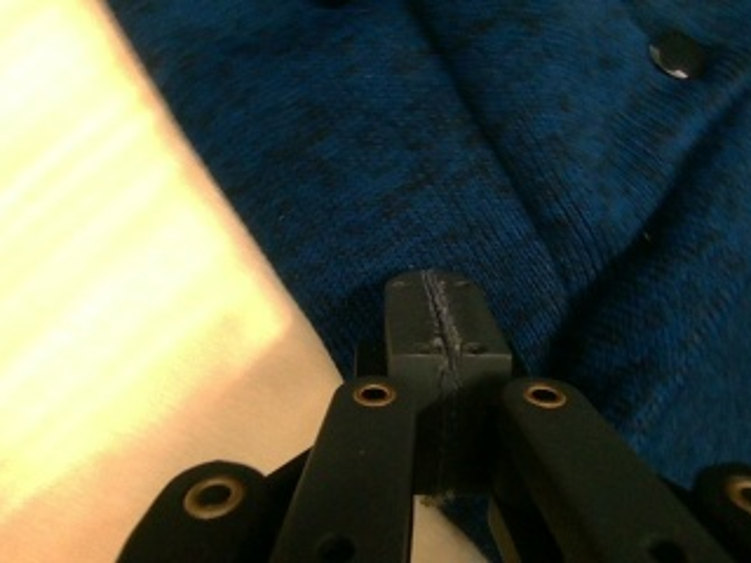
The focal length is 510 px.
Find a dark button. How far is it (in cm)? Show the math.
Location: (677, 57)
Edges: (660, 36), (696, 73)
Apparent size = √((696 − 660)² + (73 − 36)²) = 52 px
Physical size ≈ 1.2 cm
Distance from the camera = focal length × physical size / apparent size = 510 × 1.2 / 52 = 11.8 cm
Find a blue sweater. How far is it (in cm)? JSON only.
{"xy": [468, 137], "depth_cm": 10.1}
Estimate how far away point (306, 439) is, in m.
0.110
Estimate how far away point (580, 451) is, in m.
0.060
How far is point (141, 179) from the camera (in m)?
0.116
